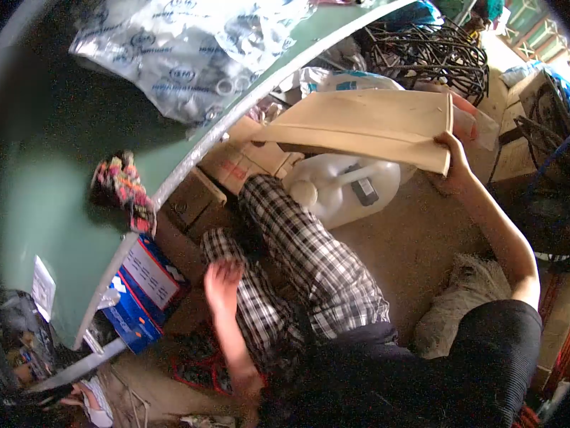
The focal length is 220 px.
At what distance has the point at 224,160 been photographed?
31.10 inches

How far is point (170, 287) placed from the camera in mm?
632

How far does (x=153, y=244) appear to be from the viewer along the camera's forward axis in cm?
64.3

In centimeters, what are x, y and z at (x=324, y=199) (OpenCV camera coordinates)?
(9.6, -3.5, 53.6)

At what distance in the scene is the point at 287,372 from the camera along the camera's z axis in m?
0.359

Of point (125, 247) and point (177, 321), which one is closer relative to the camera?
point (125, 247)

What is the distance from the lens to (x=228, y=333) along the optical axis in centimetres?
36.8

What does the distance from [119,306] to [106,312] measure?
82 mm

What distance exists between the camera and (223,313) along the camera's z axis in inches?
15.17

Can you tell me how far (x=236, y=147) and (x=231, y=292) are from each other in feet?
1.786

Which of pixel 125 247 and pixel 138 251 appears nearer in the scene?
pixel 125 247

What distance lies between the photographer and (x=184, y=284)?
25.71 inches

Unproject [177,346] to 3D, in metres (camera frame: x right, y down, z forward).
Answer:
(-0.355, 0.442, 0.570)

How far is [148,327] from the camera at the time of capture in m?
0.562

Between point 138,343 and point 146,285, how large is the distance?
22.1cm

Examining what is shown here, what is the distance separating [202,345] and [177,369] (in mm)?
145

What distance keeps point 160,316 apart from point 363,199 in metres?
0.740

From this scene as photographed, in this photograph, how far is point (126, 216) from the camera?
324mm

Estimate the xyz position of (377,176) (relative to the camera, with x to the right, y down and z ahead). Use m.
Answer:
(0.228, -0.092, 0.498)

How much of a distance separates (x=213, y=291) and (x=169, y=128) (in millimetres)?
328
